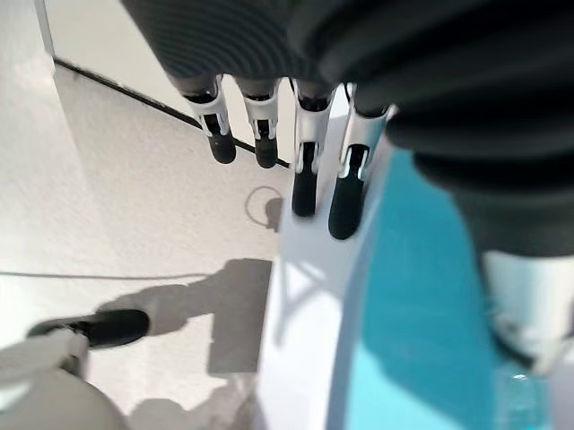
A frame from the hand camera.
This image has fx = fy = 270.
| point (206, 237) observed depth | 28.1 inches |
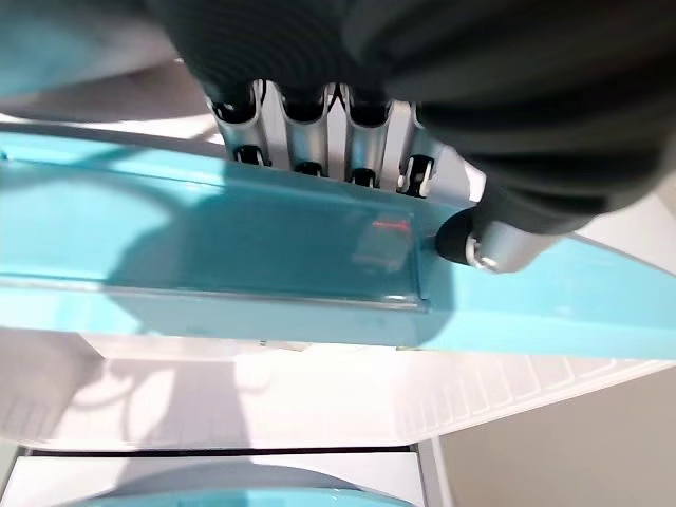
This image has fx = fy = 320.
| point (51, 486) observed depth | 13.0 inches |
